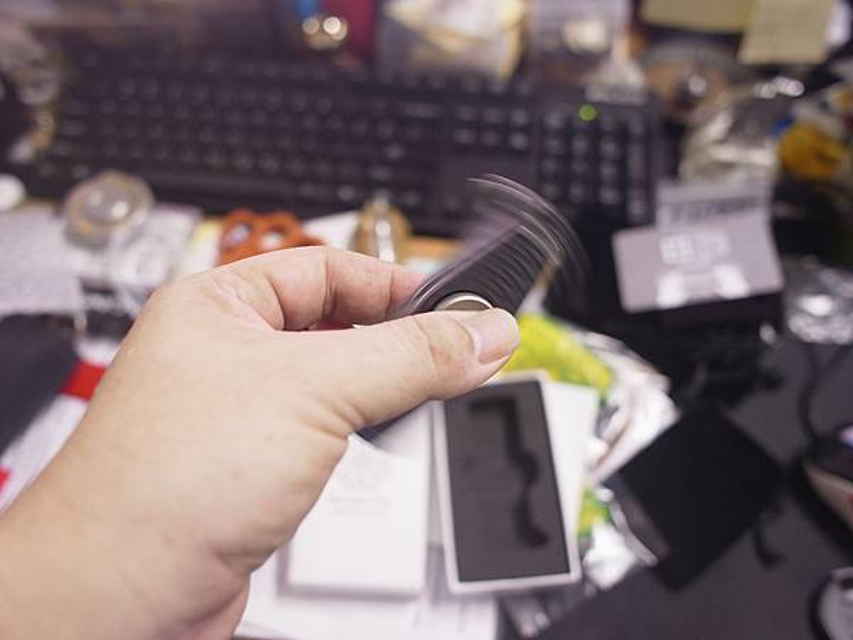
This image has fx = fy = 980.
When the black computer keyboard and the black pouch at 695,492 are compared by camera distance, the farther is the black computer keyboard.
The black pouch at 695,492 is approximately 0.077 meters in width.
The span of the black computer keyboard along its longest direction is 0.398 meters.
